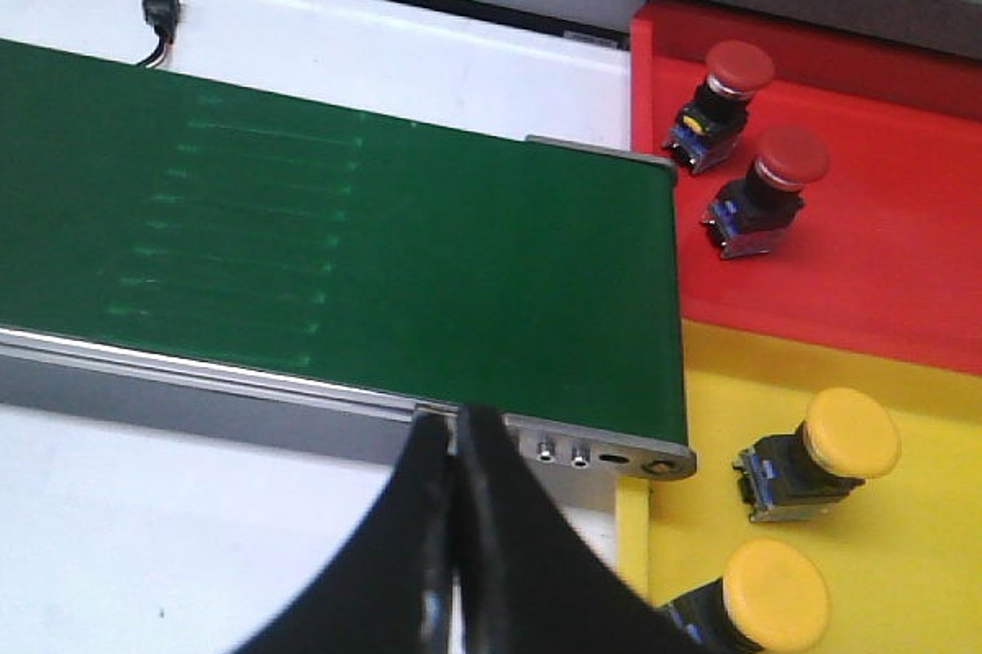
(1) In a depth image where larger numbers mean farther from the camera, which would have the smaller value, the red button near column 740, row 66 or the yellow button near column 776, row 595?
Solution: the yellow button
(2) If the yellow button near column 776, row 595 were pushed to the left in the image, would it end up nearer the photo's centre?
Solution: yes
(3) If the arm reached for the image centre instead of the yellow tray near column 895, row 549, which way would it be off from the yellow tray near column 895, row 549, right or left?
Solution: left
